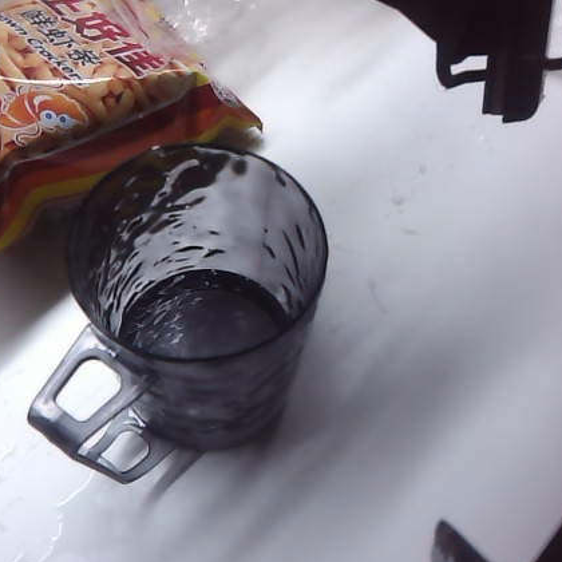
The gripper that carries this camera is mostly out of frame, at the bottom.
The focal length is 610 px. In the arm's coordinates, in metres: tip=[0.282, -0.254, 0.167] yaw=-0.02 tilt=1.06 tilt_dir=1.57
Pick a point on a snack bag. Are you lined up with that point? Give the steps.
Snack bag: pixel (14, 106)
Going straight down, the gripper lands: below the image
Gap right in the image ≈ -0.089 m
Gap up in the image ≈ 0.173 m
Image right, in the arm's axes = (cos(yaw), sin(yaw)) = (cos(-0.02), sin(-0.02)) = (1.000, -0.020)
Image up, in the arm's axes = (-sin(yaw), cos(yaw)) = (0.020, 1.000)
Move = gap right × image right + gap up × image up = -0.089 × (1.000, -0.020) + 0.173 × (0.020, 1.000) = (-0.086, 0.175) m
Target = tip + move = (0.282, -0.254) + (-0.086, 0.175) = (0.196, -0.079) m
Distance to move = √((-0.086)² + 0.175²) = 0.195 m
Lined up (within 0.02 m)? 0.195 ≥ 0.02, so no
